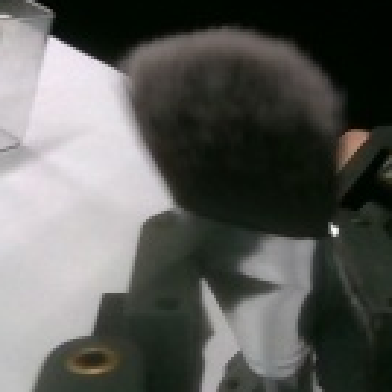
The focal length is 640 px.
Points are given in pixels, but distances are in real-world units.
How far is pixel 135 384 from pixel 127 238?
0.289 meters

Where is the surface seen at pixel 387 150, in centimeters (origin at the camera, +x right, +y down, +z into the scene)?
(6.5, -1.5, 21.7)

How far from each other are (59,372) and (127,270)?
0.263 meters

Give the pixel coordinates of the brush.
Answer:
(241,162)

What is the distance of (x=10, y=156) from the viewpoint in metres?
0.381

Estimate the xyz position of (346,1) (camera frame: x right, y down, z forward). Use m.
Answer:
(0.206, -0.266, 0.879)

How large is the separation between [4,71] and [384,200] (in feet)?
0.739

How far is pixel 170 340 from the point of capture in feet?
0.243

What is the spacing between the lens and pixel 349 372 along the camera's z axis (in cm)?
7.7

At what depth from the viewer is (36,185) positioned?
0.365 meters

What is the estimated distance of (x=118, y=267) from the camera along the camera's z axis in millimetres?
327

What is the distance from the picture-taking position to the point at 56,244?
1.070 ft

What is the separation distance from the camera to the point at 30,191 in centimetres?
35.8

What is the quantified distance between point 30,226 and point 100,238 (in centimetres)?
3.7

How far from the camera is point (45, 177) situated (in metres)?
0.376
